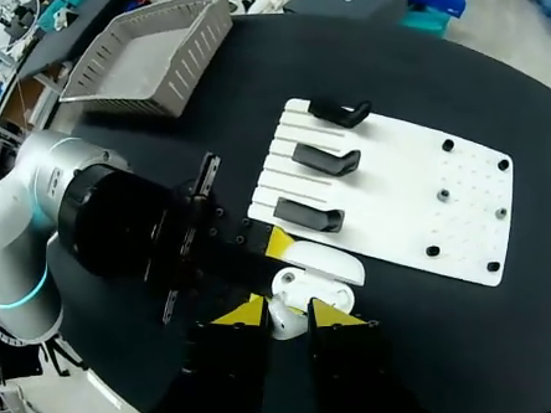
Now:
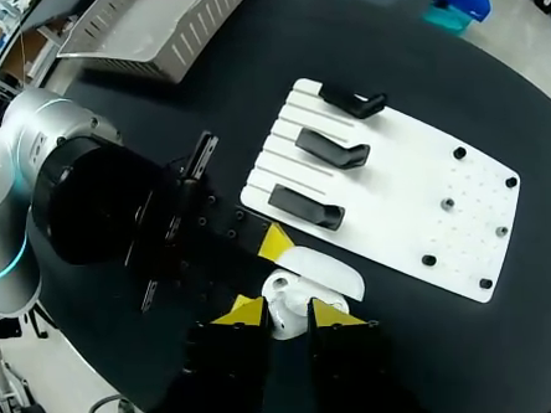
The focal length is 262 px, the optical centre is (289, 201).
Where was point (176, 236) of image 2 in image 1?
[191, 249]
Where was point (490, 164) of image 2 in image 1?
[480, 151]
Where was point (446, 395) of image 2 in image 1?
[471, 383]
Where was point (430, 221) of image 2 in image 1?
[428, 214]
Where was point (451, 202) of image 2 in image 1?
[446, 193]
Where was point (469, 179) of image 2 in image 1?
[461, 168]
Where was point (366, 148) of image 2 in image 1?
[357, 153]
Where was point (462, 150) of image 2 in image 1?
[450, 142]
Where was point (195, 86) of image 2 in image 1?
[193, 117]
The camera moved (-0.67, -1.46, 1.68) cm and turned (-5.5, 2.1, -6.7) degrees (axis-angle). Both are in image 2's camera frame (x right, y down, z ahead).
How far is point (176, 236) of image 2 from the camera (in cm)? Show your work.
Match in image 1: (191, 249)
Lens distortion: too large to triangulate
Depth ≈ 15.4 cm
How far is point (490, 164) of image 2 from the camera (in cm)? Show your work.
Match in image 1: (480, 151)
Lens distortion: too large to triangulate
Depth ≈ 23.4 cm
